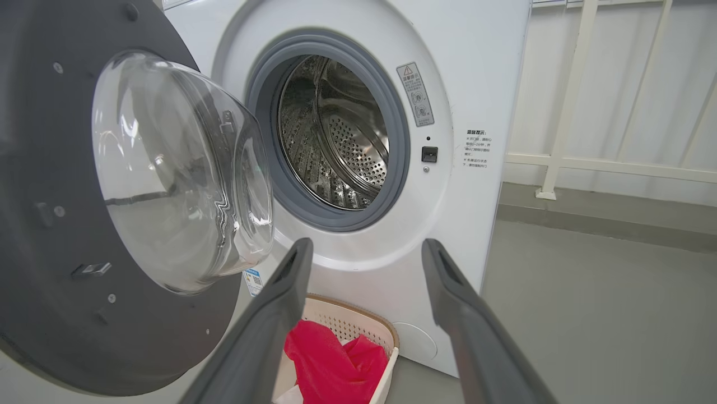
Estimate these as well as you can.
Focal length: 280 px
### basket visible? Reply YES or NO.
YES.

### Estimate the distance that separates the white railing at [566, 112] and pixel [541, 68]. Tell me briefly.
~0.22 meters

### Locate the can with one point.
I don't see any can in this image.

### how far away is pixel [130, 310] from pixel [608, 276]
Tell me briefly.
Somewhere around 1.15 meters.

